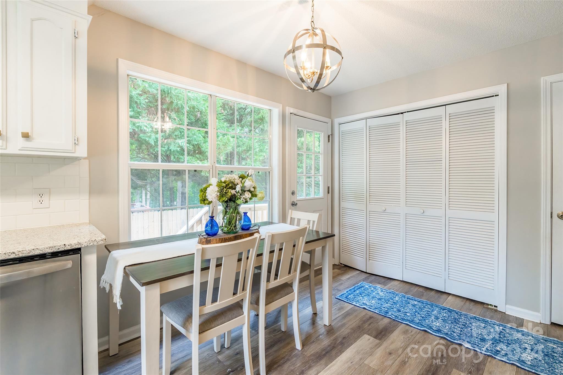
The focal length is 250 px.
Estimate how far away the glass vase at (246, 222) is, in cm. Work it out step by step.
Endpoints: (247, 212), (244, 230)
True size ≈ 15.9 cm
Size in the image = √((247 − 244)² + (230 − 212)²) = 18 px
Depth = focal length × true size / size in the image = 250 × 15.9 / 18 = 220.8 cm
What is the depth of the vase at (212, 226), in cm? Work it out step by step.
Endpoints: (212, 215), (212, 236)
True size ≈ 16.4 cm
Size in the image = 236 − 215 = 21 px
Depth = focal length × true size / size in the image = 250 × 16.4 / 21 = 195.2 cm
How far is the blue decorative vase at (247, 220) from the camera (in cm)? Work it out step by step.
Endpoints: (247, 212), (244, 230)
True size ≈ 16.1 cm
Size in the image = √((247 − 244)² + (230 − 212)²) = 18 px
Depth = focal length × true size / size in the image = 250 × 16.1 / 18 = 223.6 cm
